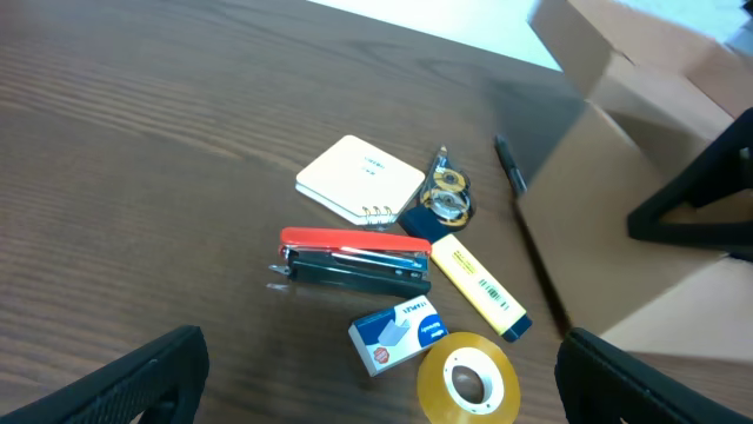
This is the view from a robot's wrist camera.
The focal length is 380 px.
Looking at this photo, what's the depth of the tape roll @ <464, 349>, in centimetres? approximately 22.1 cm
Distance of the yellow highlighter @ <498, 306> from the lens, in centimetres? approximately 25.1 cm
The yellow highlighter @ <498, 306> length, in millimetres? approximately 115 mm
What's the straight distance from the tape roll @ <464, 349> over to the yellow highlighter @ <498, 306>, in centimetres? approximately 4.5 cm
